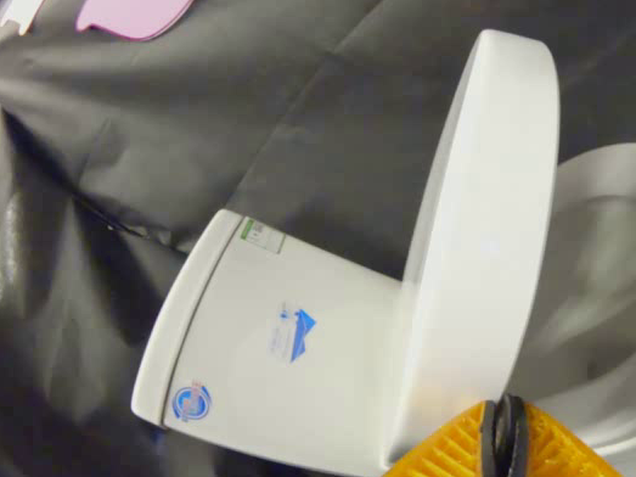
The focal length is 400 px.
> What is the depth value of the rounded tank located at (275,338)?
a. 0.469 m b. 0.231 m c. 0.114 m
a. 0.469 m
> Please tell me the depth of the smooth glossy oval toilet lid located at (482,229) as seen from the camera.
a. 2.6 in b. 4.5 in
b. 4.5 in
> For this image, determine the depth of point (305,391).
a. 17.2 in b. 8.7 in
a. 17.2 in
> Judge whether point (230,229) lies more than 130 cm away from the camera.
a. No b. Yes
a. No
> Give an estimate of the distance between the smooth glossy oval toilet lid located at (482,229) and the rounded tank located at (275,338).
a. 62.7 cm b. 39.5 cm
b. 39.5 cm
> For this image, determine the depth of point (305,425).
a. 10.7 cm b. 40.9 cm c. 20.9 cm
b. 40.9 cm
